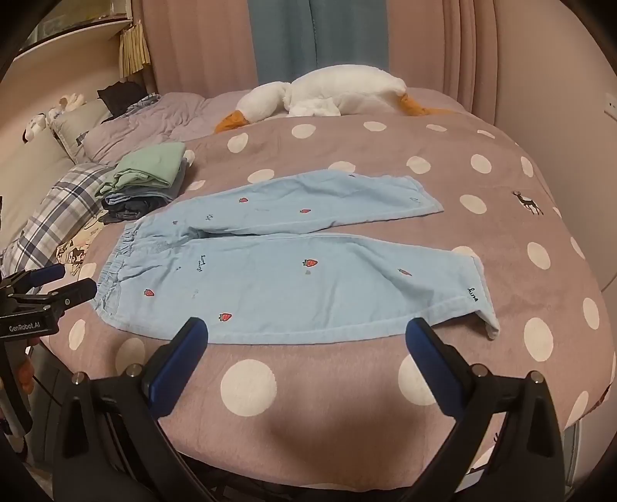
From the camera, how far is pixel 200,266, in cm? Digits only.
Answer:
35.6
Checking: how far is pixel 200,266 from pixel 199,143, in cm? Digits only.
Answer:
49.6
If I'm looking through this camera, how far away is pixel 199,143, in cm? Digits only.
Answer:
63.6
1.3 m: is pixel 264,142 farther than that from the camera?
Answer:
no
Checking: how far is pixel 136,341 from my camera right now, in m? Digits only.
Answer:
0.264
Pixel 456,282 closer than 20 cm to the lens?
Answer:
no
